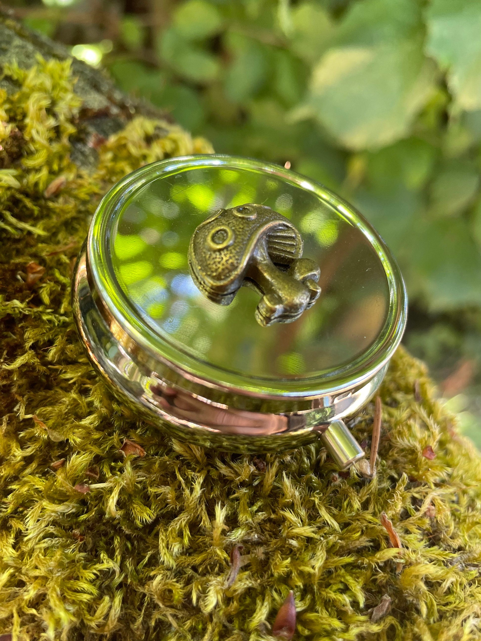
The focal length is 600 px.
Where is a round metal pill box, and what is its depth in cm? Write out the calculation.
Position in the image: (239, 303)
Edges: (90, 231), (383, 375)
Size in the image = √((383 - 90)² + (375 - 231)²) = 326 px
Real size ≈ 4.7 cm
Depth = focal length × real size / size in the image = 600 × 4.7 / 326 = 8.7 cm
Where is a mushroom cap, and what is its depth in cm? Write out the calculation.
Position in the image: (238, 247)
Edges: (191, 274), (287, 220)
Size in the image = √((287 - 191)² + (274 - 220)²) = 110 px
Real size ≈ 1.6 cm
Depth = focal length × real size / size in the image = 600 × 1.6 / 110 = 8.7 cm
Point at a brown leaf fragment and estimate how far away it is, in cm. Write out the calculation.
Position in the image: (376, 434)
Edges: (372, 475), (379, 396)
Size in the image = √((379 - 372)² + (475 - 396)²) = 79 px
Real size ≈ 1.3 cm
Depth = focal length × real size / size in the image = 600 × 1.3 / 79 = 9.9 cm
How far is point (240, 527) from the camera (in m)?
0.085
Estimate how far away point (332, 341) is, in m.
0.087
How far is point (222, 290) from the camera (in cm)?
8.6
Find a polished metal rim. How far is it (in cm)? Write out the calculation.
Position in the image: (204, 370)
Edges: (89, 247), (389, 357)
Size in the image = √((389 - 89)² + (357 - 247)²) = 320 px
Real size ≈ 4.5 cm
Depth = focal length × real size / size in the image = 600 × 4.5 / 320 = 8.4 cm
